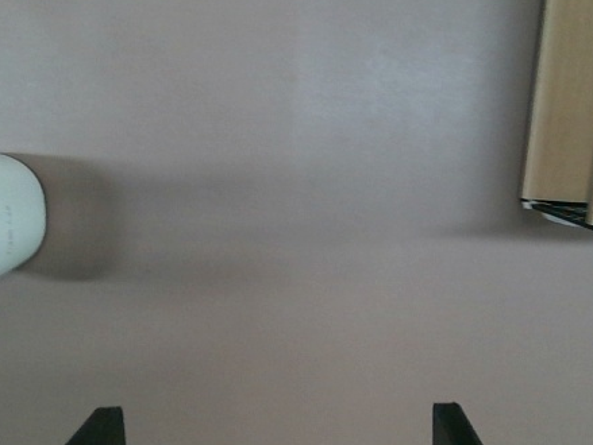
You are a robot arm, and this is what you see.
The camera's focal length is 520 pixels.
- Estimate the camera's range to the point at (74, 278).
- 598 millimeters, roughly.
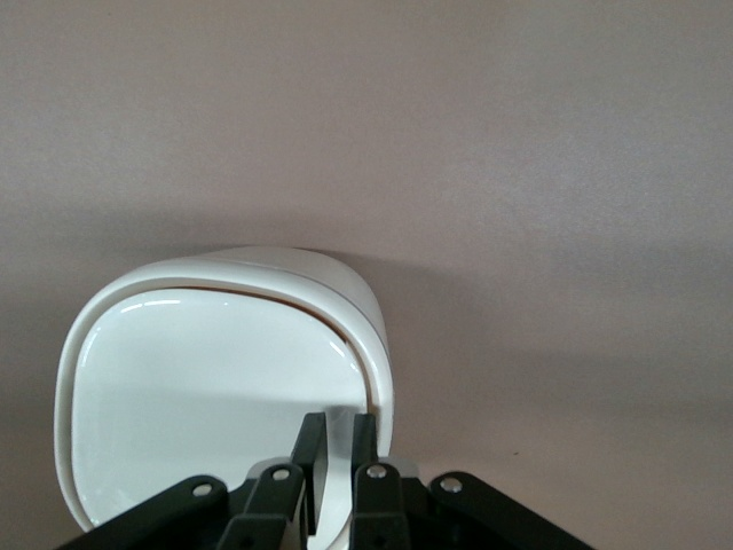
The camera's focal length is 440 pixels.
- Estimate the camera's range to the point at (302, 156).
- 284 millimeters, roughly.
